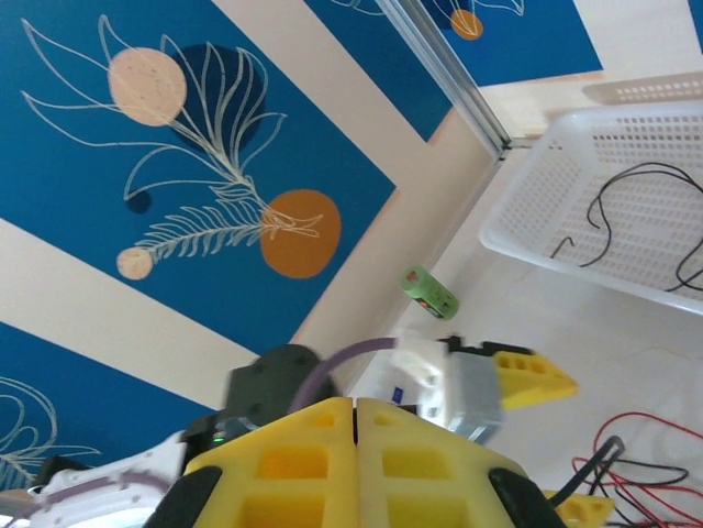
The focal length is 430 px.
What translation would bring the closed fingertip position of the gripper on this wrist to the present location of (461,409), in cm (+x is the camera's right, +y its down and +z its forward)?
(5.4, 3.8, 11.8)

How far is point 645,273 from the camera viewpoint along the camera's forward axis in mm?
557

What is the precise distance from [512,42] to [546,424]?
1.912 ft

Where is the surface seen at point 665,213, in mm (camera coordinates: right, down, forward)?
(429, -68, 580)

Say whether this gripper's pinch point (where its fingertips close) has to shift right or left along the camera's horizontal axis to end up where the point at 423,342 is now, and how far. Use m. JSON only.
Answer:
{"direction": "right", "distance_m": 0.042}

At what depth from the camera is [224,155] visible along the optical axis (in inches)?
26.67

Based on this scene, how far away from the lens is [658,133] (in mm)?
584

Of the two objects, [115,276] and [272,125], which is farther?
[272,125]

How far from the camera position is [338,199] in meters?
0.79

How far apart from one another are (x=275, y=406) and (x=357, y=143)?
62.1 centimetres

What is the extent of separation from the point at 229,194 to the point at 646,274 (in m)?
0.61

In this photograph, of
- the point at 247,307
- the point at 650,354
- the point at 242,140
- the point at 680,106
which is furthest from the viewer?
the point at 247,307

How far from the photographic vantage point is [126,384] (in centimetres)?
68.8

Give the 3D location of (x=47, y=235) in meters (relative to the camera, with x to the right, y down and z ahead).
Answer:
(-0.415, -0.039, 0.588)

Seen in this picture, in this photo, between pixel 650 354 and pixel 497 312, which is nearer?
pixel 650 354

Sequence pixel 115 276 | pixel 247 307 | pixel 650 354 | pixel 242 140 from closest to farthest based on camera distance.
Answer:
pixel 650 354
pixel 115 276
pixel 242 140
pixel 247 307

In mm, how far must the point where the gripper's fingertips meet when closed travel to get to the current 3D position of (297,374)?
169

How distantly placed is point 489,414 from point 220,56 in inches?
24.85

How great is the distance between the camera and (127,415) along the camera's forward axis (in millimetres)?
699

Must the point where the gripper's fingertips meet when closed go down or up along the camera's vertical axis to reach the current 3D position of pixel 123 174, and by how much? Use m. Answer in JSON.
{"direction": "up", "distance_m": 0.162}

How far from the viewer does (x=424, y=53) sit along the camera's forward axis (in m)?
0.80

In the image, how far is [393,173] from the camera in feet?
2.75

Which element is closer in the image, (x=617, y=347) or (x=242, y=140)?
(x=617, y=347)

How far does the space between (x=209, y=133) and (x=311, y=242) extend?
0.25 m

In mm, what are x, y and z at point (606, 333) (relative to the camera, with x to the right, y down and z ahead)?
(335, 91, 557)

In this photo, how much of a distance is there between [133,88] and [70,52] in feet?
0.26

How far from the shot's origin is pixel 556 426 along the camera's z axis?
0.54 m
